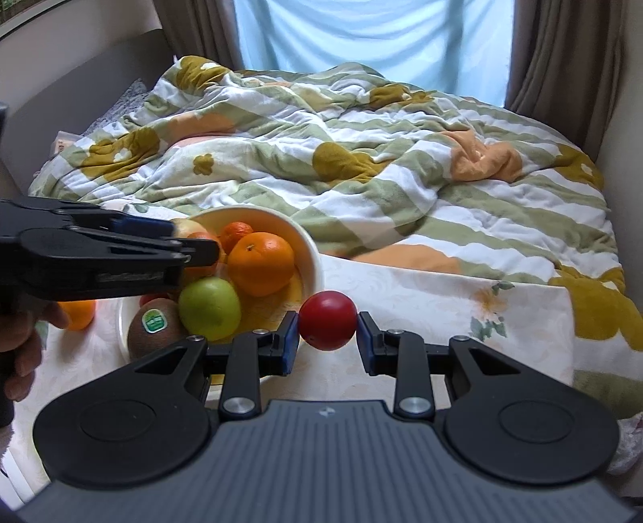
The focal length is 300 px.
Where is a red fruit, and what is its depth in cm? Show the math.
Pixel: (329, 315)
Edge pixels: (327, 290), (327, 350)
Span in the image = 350 - 290 = 60 px
Physical span ≈ 2.8 cm
Distance = focal length · physical span / span in the image = 300 · 2.8 / 60 = 14.0 cm
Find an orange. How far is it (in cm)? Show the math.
Pixel: (262, 258)
Edge pixels: (243, 291), (279, 237)
Span in the image = √((279 - 243)² + (291 - 237)²) = 65 px
Physical span ≈ 5.4 cm
Distance = focal length · physical span / span in the image = 300 · 5.4 / 65 = 24.9 cm
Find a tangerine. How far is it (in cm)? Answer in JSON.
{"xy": [233, 231], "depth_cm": 27.4}
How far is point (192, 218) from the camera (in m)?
0.29
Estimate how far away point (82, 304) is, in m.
0.24
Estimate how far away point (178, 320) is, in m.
0.21
